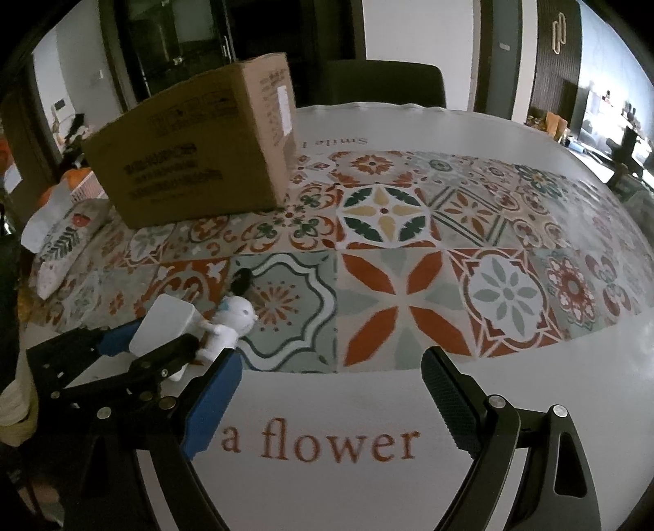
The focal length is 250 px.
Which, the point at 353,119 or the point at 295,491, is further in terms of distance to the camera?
the point at 353,119

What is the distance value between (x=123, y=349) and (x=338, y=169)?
0.946 ft

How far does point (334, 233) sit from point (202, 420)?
17.6 cm

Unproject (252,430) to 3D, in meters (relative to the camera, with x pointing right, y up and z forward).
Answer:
(-0.046, -0.088, 0.126)

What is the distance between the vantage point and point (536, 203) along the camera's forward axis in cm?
23.1

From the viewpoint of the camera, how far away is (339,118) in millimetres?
415

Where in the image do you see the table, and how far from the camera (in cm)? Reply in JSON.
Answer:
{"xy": [408, 409], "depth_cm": 12.7}

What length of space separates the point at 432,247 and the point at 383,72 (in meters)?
0.68

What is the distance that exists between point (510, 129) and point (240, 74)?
23.66 inches

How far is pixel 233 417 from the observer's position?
130 millimetres

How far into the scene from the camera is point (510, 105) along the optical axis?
1691 millimetres

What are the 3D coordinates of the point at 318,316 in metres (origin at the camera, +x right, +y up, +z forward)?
(-0.008, -0.024, 0.168)

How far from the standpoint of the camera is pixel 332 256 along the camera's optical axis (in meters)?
0.20

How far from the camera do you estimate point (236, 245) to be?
8.61 inches

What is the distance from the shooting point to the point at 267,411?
0.435ft

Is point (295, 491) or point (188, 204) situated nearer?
point (295, 491)

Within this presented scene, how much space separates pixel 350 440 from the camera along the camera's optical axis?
120 millimetres

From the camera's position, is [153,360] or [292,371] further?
[292,371]
